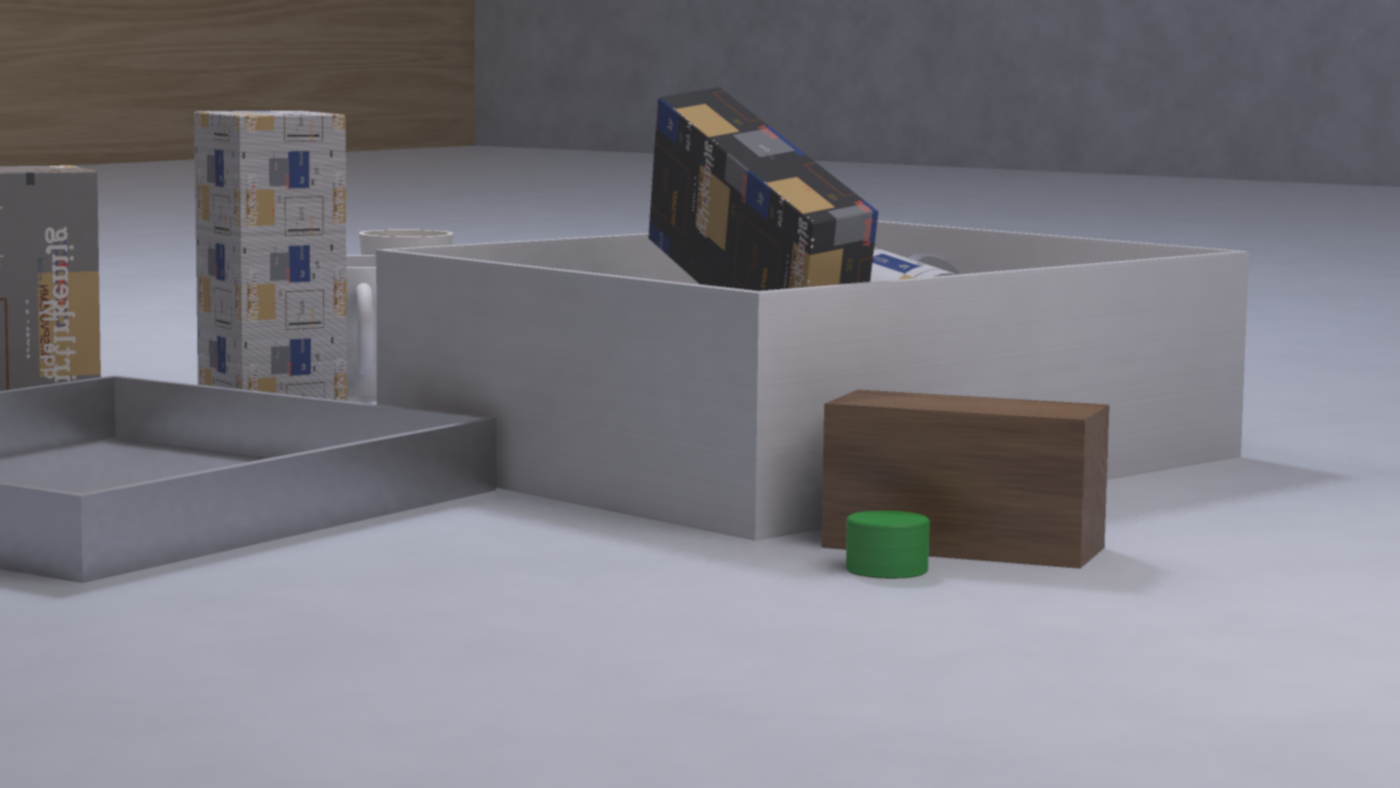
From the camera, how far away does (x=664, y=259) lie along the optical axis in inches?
65.24

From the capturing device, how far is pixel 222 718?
3.181 ft

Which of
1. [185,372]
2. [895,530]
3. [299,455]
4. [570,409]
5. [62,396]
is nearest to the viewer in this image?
[895,530]

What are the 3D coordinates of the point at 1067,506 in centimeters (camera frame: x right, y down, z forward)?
(16.9, 5.2, 125.4)

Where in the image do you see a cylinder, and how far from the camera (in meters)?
(887, 544), 1.224 meters

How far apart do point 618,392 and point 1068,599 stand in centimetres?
29.0

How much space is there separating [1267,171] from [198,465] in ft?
10.527

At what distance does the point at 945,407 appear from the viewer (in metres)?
1.280

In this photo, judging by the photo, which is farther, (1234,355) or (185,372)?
(185,372)

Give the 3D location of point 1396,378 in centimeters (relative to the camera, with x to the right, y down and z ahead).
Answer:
(49.9, -1.1, 195.4)

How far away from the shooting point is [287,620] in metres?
1.128

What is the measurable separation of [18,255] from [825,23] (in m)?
3.383

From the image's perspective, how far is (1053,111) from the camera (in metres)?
4.644

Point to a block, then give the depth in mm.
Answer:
(971, 473), 1267 mm

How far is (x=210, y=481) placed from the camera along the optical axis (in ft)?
4.131

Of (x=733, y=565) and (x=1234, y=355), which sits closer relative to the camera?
(x=733, y=565)

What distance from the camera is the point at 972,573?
1.242 m

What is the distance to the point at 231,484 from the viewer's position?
50.05 inches

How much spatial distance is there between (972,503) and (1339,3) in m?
3.274
